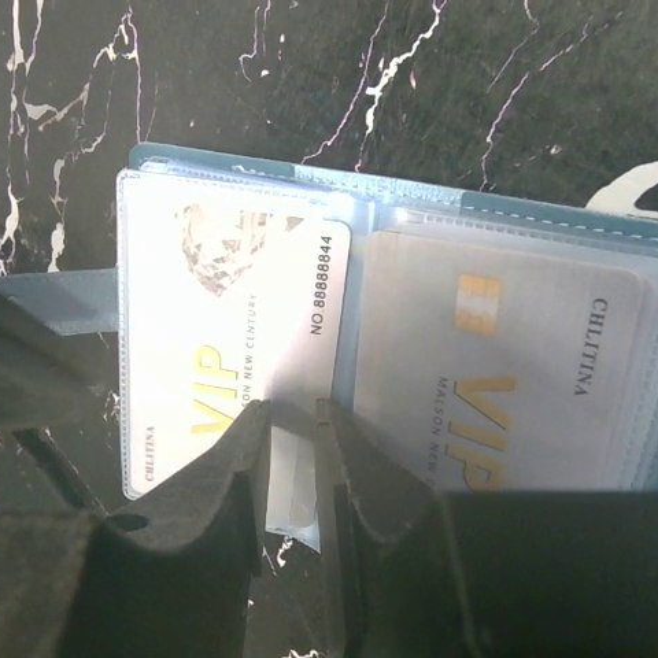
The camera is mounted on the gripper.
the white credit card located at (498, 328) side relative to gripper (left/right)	right
